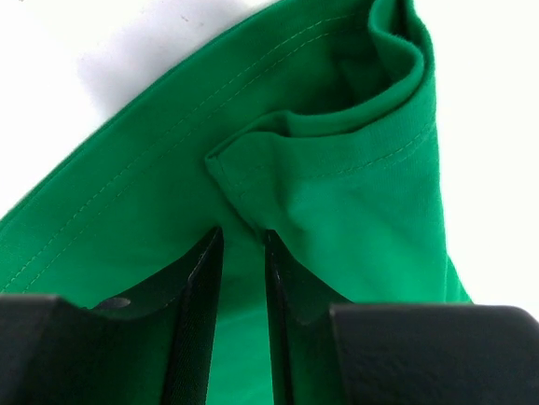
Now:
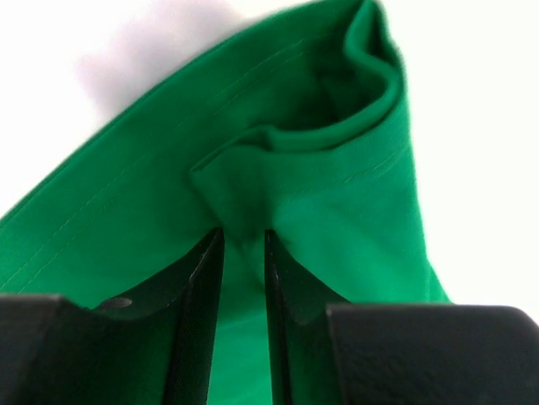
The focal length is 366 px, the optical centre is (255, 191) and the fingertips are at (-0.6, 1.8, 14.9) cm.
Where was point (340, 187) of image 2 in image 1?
[360, 172]
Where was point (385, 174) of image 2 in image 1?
[408, 158]
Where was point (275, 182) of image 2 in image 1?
[291, 168]
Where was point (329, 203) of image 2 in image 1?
[347, 190]
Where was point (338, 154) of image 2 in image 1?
[359, 137]
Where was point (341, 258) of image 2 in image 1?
[360, 247]
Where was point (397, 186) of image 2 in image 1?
[419, 171]
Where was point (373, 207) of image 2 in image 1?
[394, 195]
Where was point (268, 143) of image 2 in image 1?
[285, 128]
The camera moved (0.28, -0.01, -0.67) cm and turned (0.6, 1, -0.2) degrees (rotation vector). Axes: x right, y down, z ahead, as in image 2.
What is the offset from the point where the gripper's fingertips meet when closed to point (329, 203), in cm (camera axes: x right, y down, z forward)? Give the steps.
Same point in image 1: (347, 190)
Lens distortion: small
Corrected for the turn = (347, 190) rotated by (-0.6, -1, 0.2) degrees = (340, 194)
Disparity in x = 340 - 329 = 11 px
Pixels from centre = 340 - 255 = 85 px
Depth = (focal length · move right - pixels from centre · move ahead) / disparity = (366 · 0.28 - 85 · (-0.67)) / 11 = (102.48 - (-56.95)) / 11 = 159.43 / 11 = 14.5 cm
Right of the camera = (x - centre x) · depth / focal length = (329 - 255) · 14.5 / 366 = 2.9 cm
Down from the camera = (y - centre y) · depth / focal length = (203 - 191) · 14.5 / 366 = 0.5 cm
Offset = (right, down, depth) - fingertips = (2.9, 0.5, 14.5) - (-0.6, 1.8, 14.9) = (3.5, -1.3, -0.4) cm
Is that point where the fingertips would close? maybe
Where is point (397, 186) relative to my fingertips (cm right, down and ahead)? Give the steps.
Same point in image 1: (419, 171)
Lens distortion: small
Corrected for the turn = (419, 171) rotated by (-0.6, -1, 0.2) degrees = (411, 176)
Disparity in x = 411 - 397 = 14 px
Pixels from centre = 411 - 255 = 156 px
Depth = (focal length · move right - pixels from centre · move ahead) / disparity = (366 · 0.28 - 156 · (-0.67)) / 14 = (102.48 - (-104.52)) / 14 = 207 / 14 = 14.8 cm
Right of the camera = (x - centre x) · depth / focal length = (397 - 255) · 14.8 / 366 = 5.7 cm
Down from the camera = (y - centre y) · depth / focal length = (186 - 191) · 14.8 / 366 = -0.2 cm
Offset = (right, down, depth) - fingertips = (5.7, -0.2, 14.8) - (-0.6, 1.8, 14.9) = (6.3, -2.0, -0.1) cm
Is that point where the fingertips would close? no
